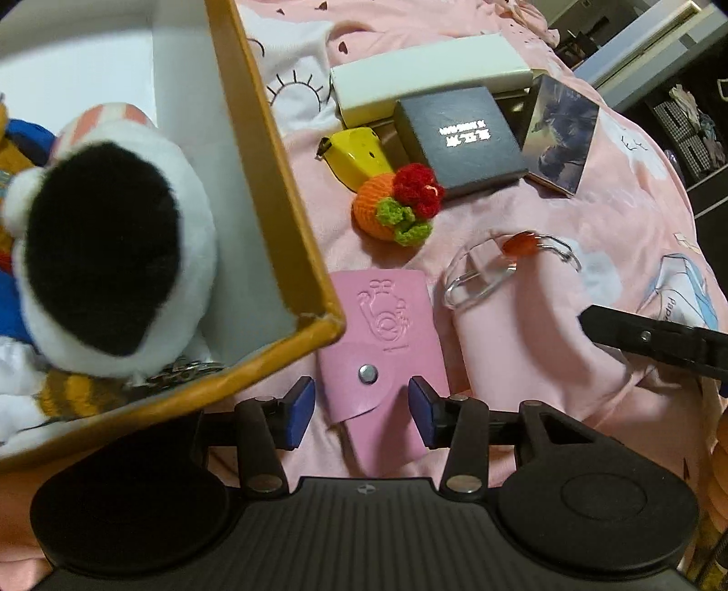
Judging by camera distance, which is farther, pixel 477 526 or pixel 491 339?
pixel 491 339

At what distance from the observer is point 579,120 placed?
7.93 inches

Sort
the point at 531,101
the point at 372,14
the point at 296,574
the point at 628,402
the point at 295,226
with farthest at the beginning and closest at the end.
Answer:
1. the point at 372,14
2. the point at 531,101
3. the point at 628,402
4. the point at 295,226
5. the point at 296,574

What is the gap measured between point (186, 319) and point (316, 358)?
0.271 feet

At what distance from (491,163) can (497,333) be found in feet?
0.390

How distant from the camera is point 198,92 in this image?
0.088 m

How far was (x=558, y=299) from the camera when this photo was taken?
0.143 meters

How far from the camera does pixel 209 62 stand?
77 millimetres

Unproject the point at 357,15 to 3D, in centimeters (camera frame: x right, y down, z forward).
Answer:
(-0.9, -32.9, 28.1)

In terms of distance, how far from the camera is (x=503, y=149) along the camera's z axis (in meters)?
0.204

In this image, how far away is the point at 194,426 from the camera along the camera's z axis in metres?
0.080

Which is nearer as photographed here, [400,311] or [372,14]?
[400,311]

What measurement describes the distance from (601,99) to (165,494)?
106.9cm

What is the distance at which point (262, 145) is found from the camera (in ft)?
0.205

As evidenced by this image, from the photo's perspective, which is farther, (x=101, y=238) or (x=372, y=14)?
(x=372, y=14)

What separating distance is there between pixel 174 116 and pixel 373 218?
121mm

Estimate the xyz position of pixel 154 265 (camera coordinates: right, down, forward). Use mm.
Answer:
(-45, -9, 63)

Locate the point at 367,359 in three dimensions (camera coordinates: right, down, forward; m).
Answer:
(0.001, 0.025, 0.156)

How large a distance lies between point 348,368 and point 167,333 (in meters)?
0.090

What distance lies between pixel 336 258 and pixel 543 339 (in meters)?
0.116

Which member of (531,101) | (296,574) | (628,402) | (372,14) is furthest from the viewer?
(372,14)

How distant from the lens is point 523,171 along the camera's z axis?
20.7cm

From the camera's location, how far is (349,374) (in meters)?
0.152
